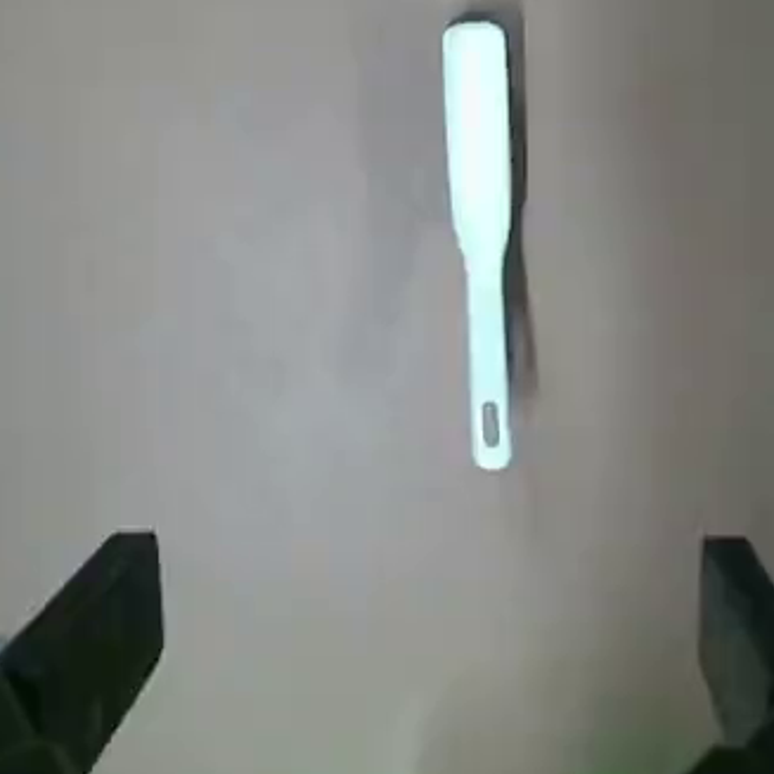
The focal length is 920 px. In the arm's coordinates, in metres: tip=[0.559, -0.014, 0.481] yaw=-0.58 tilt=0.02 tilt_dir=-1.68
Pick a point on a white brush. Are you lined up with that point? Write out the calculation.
White brush: at (481, 218)
Going straight down, the gripper lands at: (477, 237)
Offset right in the image ≈ 0.003 m
Offset up in the image ≈ 0.012 m
Image right, in the arm's axes = (cos(yaw), sin(yaw)) = (cos(-0.58), sin(-0.58)) = (0.836, -0.548)
Image up, in the arm's axes = (-sin(yaw), cos(yaw)) = (0.548, 0.836)
Move = offset right · image right + offset up · image up = 0.003 · (0.836, -0.548) + 0.012 · (0.548, 0.836) = (0.009, 0.008) m
Goal = tip + move = (0.559, -0.014) + (0.009, 0.008) = (0.568, -0.006) m
Distance to move = √(0.009² + 0.008²) = 0.012 m
Lined up (within 0.02 m)? 0.012 < 0.02, so yes
